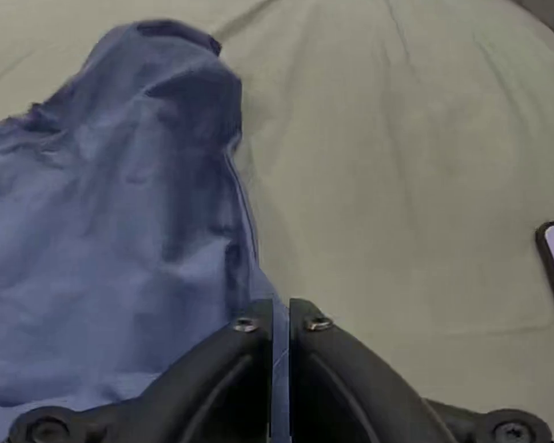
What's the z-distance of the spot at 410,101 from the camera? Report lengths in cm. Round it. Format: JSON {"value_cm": 25}
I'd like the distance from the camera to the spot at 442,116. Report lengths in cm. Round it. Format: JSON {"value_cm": 24}
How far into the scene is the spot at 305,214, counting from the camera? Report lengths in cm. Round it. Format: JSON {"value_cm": 19}
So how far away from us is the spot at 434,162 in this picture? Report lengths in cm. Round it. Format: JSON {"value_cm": 21}
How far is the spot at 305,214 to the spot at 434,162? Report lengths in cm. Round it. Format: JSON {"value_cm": 11}
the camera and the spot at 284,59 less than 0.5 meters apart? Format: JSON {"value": true}
